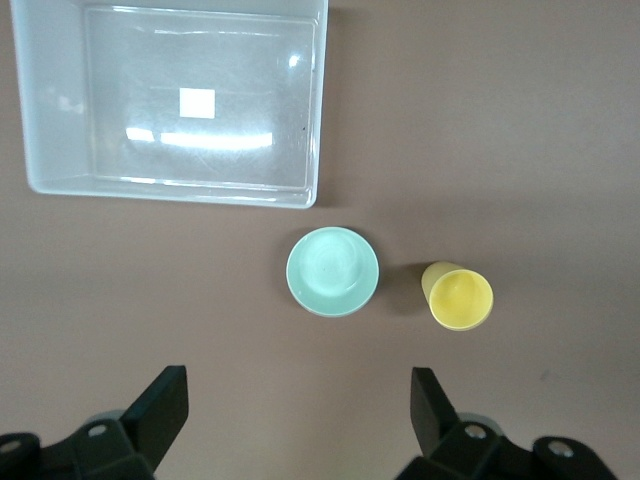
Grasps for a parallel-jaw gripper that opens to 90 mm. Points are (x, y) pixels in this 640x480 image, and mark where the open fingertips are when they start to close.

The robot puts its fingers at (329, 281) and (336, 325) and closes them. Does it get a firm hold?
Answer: Yes

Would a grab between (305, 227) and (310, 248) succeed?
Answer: Yes

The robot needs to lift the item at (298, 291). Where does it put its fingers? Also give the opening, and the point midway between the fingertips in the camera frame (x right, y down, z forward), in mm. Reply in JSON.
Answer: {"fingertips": [[327, 279], [340, 325]], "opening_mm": 70, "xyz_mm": [16, 82, 545]}

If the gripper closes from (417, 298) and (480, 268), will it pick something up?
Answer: Yes

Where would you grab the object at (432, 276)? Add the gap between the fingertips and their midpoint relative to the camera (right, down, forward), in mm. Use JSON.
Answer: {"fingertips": [[423, 310], [472, 263]], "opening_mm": 90, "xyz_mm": [166, 58, 517]}

